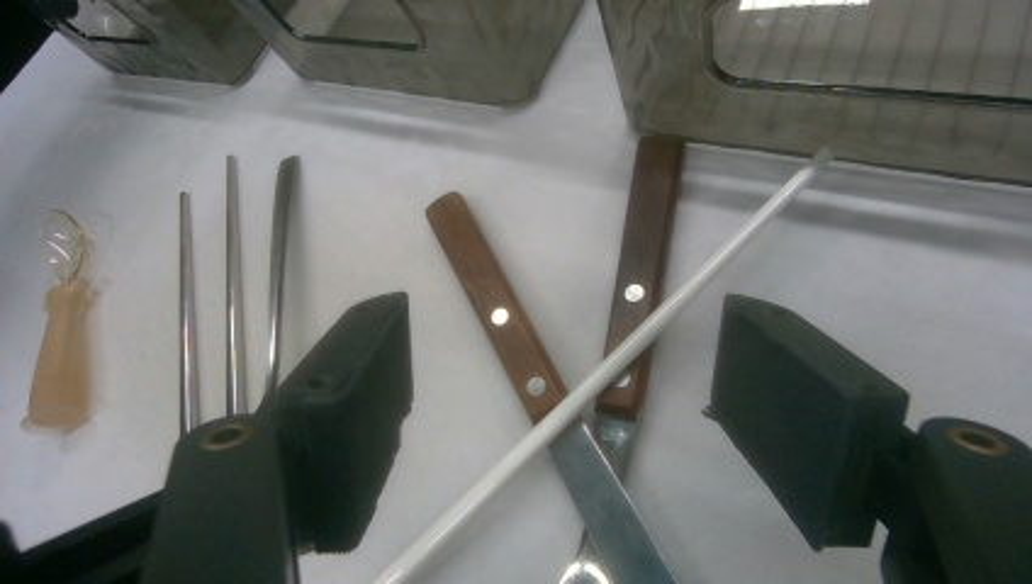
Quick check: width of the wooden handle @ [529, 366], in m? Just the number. 0.014
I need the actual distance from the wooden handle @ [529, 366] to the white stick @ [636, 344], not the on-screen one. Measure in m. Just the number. 0.033
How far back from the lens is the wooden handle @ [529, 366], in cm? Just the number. 16.4
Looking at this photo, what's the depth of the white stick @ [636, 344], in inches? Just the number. 6.1
